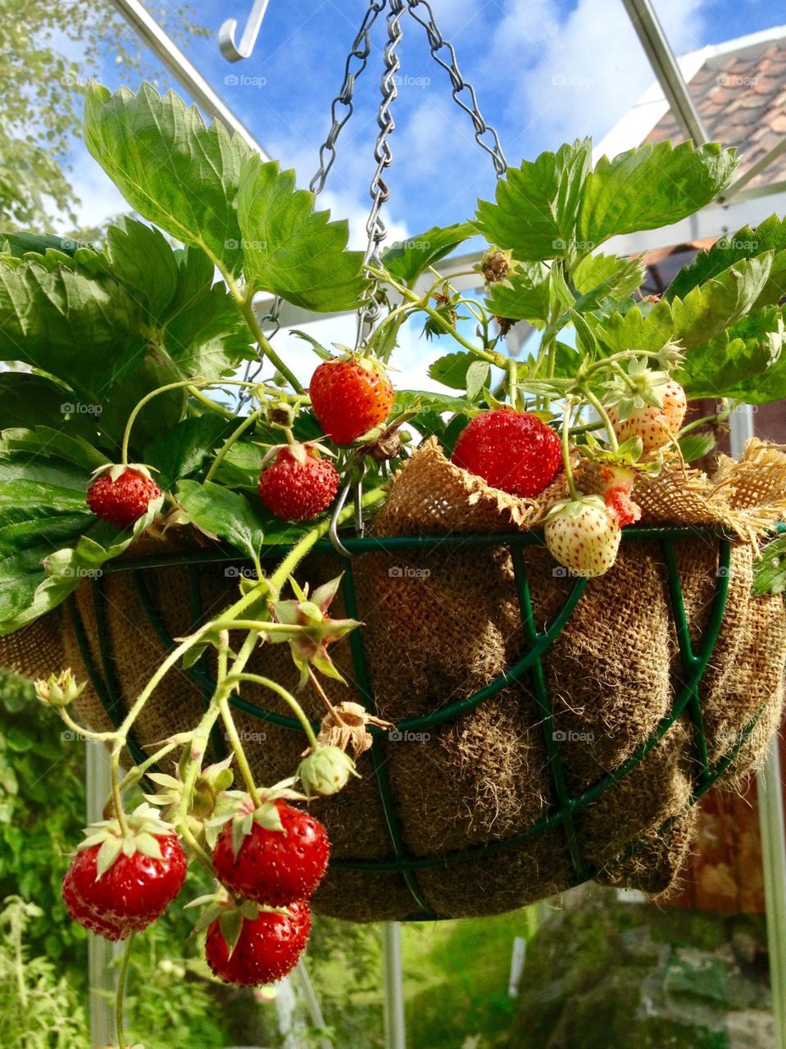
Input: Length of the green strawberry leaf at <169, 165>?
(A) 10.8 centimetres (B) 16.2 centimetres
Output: (A)
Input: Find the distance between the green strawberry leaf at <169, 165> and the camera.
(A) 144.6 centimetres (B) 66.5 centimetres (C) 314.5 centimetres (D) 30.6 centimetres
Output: (B)
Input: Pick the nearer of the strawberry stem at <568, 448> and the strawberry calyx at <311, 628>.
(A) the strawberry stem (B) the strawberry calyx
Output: (B)
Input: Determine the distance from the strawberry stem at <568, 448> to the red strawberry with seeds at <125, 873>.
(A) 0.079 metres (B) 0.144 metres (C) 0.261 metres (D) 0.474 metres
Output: (C)
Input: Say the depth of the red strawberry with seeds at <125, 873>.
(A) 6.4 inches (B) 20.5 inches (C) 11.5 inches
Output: (B)
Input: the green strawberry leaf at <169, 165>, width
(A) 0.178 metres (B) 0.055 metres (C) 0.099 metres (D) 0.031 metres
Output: (B)
